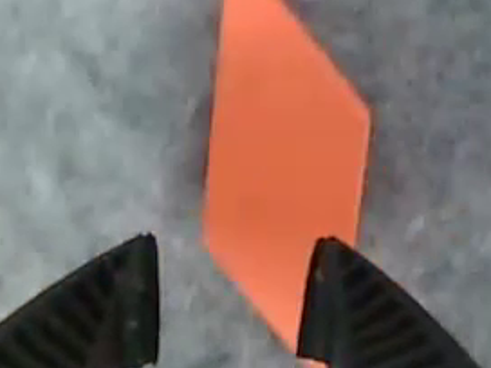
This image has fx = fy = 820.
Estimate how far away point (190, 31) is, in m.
0.134
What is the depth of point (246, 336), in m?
0.143
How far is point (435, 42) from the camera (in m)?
0.134
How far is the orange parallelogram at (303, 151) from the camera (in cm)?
13.8
